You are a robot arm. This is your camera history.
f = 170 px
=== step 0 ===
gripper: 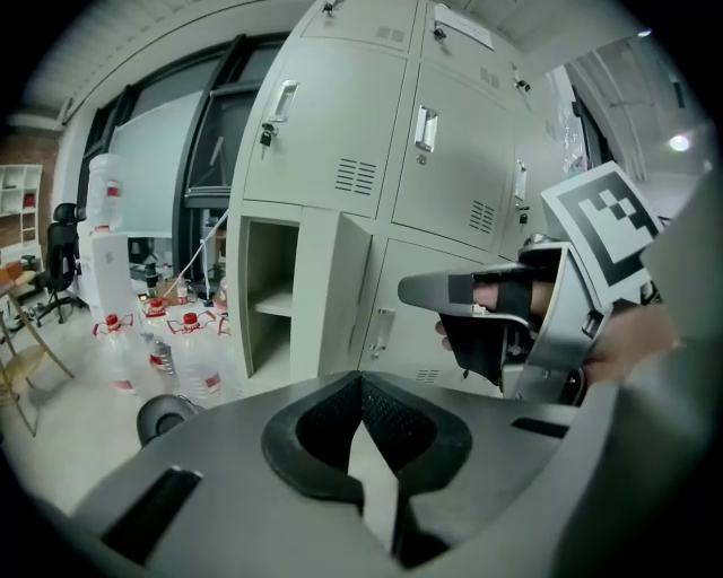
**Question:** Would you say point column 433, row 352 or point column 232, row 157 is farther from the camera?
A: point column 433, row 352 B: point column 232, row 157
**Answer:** B

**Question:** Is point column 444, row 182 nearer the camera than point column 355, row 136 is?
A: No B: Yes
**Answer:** A

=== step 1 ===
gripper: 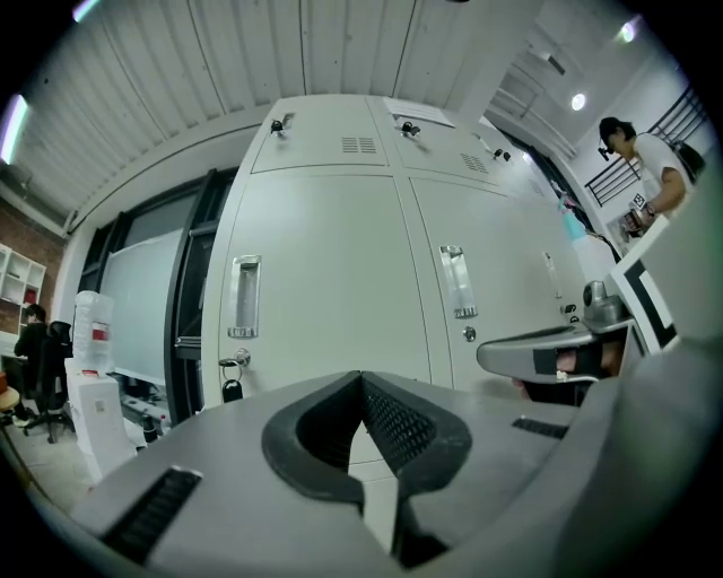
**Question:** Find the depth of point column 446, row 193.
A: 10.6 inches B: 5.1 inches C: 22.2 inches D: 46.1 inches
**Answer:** A

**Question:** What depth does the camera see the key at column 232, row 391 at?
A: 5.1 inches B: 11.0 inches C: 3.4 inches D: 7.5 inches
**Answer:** A

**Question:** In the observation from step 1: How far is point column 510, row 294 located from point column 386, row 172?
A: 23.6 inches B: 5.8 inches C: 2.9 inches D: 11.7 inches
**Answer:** D

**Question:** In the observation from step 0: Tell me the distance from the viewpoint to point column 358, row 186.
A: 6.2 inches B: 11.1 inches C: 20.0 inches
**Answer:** B

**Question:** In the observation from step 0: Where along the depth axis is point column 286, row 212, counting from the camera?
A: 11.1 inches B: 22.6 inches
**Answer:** A

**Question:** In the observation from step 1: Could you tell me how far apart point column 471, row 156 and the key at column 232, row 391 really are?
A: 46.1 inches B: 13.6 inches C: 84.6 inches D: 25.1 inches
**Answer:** D

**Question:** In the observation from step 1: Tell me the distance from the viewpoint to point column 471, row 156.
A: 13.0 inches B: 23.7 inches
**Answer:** A

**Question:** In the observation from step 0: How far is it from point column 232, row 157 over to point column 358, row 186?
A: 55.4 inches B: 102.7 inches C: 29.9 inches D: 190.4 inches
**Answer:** A

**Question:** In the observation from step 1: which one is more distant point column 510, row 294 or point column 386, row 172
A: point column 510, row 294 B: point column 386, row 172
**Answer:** B

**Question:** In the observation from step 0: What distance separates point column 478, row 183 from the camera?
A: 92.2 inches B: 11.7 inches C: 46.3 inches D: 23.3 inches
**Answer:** B

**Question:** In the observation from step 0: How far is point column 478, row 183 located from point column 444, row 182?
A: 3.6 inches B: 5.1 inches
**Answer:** A

